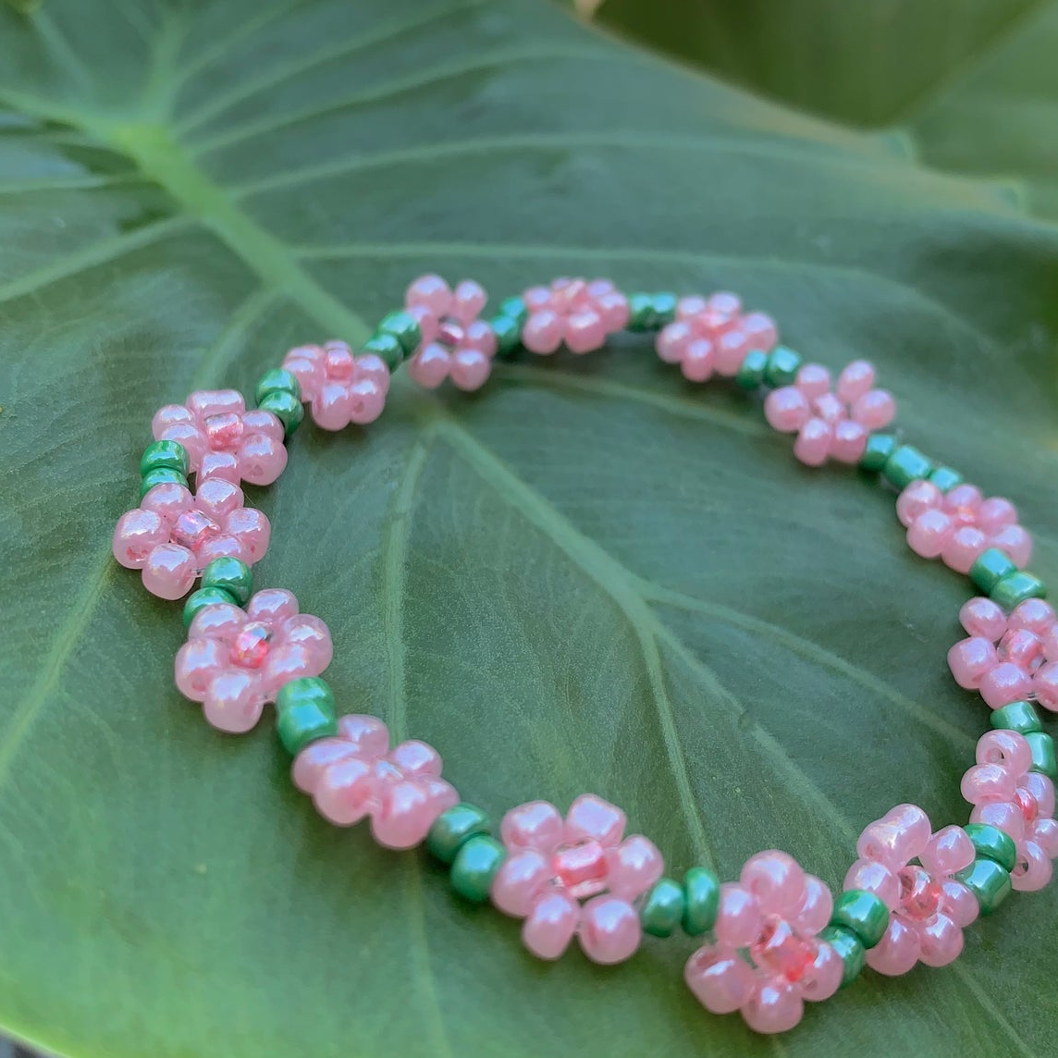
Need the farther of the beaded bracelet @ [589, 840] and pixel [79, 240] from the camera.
Pixel [79, 240].
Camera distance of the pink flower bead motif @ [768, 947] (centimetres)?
13.1 cm.
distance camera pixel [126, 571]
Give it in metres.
0.141 m.
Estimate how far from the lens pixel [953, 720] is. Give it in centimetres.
14.7 cm.
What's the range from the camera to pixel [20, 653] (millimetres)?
134 mm.
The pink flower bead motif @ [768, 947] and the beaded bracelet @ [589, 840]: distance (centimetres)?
1.3 cm.
